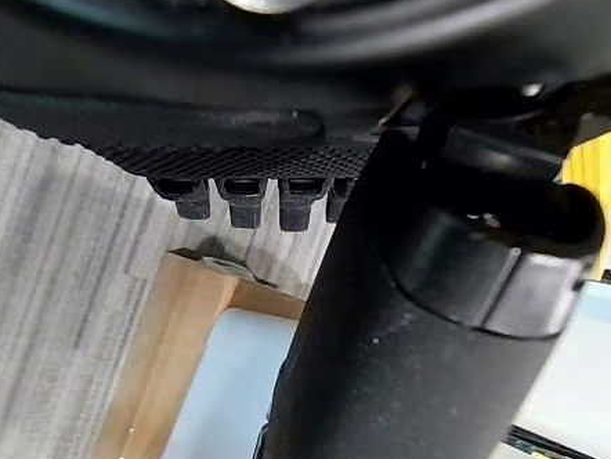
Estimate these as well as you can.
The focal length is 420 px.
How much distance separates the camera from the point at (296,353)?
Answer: about 0.079 m
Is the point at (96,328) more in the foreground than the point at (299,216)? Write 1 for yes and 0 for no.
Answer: 0
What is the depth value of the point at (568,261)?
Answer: about 0.059 m
